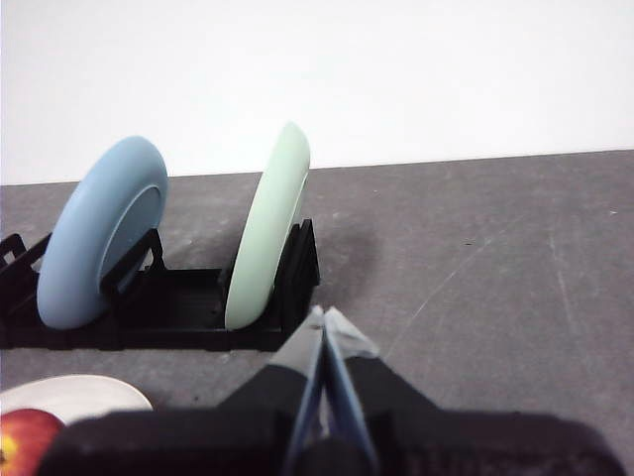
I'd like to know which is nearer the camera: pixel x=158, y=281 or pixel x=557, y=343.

Closer: pixel x=557, y=343

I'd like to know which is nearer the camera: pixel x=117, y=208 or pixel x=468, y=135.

Closer: pixel x=117, y=208

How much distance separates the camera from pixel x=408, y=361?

Its depth is about 381 millimeters.

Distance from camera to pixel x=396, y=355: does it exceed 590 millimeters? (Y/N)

N

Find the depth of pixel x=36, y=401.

360 millimeters from the camera.

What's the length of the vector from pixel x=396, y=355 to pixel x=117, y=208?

It's about 267 millimeters.

